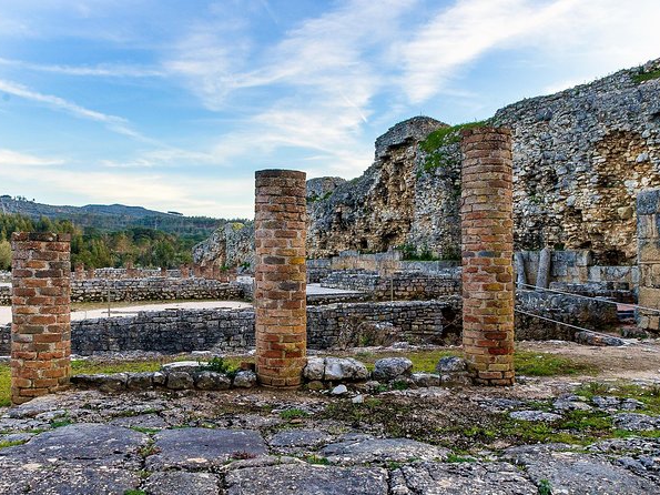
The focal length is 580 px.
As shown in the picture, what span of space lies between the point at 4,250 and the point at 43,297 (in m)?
45.4

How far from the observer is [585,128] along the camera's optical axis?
2123cm

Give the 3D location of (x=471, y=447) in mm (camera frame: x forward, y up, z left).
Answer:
(4587, -1589, -1126)

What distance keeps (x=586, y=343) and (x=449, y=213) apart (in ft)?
54.2

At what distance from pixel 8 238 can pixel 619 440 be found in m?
67.0

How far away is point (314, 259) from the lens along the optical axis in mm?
38925

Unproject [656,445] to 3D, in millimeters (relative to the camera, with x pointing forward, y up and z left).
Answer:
(4518, -1539, -2534)

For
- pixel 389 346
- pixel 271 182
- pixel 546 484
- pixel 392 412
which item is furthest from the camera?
pixel 389 346

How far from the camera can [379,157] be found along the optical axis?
3496cm

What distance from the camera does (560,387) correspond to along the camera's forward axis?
6959mm

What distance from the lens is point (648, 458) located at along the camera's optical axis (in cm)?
418

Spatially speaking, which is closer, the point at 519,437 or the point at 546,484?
the point at 546,484

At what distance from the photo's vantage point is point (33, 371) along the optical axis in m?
6.32

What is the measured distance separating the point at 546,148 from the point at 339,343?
14.2 meters

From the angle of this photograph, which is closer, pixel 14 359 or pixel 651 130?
pixel 14 359

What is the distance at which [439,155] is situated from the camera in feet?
96.3

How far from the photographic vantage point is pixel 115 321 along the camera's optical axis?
1251cm

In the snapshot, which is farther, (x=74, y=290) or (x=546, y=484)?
(x=74, y=290)

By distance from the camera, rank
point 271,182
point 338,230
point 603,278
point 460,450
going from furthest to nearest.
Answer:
point 338,230, point 603,278, point 271,182, point 460,450

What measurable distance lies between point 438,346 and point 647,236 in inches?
229

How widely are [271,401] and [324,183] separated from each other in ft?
130

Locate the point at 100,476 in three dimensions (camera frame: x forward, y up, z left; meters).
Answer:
(3.69, -1.48, 1.48)

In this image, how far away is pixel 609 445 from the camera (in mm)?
4551
